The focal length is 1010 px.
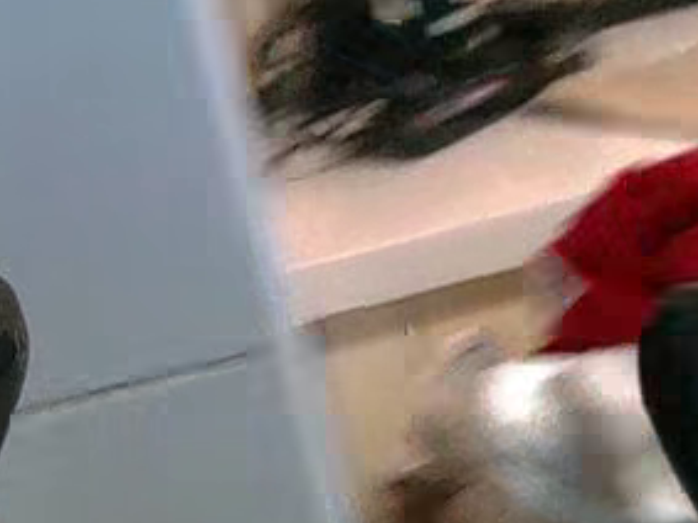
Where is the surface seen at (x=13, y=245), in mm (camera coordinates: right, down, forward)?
(-102, -4, 292)

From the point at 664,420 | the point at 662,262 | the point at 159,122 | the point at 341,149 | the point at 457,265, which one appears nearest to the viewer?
the point at 664,420

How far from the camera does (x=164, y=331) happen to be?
0.309m

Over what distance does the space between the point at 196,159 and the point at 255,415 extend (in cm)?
8.8

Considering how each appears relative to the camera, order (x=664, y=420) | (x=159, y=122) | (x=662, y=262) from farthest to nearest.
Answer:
(x=662, y=262)
(x=159, y=122)
(x=664, y=420)

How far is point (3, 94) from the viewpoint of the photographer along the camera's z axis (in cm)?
27.9

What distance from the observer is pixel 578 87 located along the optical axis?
0.781 metres

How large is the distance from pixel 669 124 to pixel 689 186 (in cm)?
30.1

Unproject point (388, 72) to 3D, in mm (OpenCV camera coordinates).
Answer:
(32, -161, 848)

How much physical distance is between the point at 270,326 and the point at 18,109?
0.103 metres

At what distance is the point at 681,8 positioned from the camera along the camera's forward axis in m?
0.968

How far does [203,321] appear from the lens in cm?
31.1

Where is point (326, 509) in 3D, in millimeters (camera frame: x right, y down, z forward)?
(-8, 85, 341)

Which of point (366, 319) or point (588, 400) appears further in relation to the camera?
point (366, 319)

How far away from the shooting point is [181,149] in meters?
0.293

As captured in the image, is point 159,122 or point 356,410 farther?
point 356,410

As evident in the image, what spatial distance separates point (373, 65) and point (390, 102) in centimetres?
11.2

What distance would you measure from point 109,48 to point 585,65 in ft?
1.996

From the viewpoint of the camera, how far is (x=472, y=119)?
74.1 cm

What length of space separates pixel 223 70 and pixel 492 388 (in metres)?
0.139

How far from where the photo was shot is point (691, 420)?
9.6cm

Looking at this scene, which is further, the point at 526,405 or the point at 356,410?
the point at 356,410

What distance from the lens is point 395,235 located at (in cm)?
56.6
